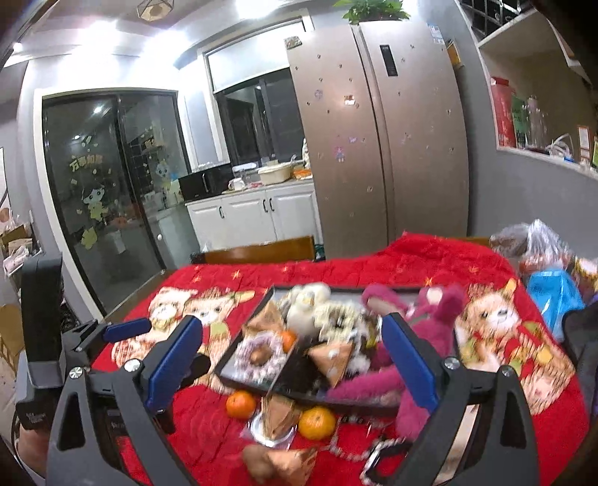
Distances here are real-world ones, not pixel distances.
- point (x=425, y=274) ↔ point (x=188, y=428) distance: 0.49 m
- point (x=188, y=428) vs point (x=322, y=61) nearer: point (x=188, y=428)
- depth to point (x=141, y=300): 0.58 m
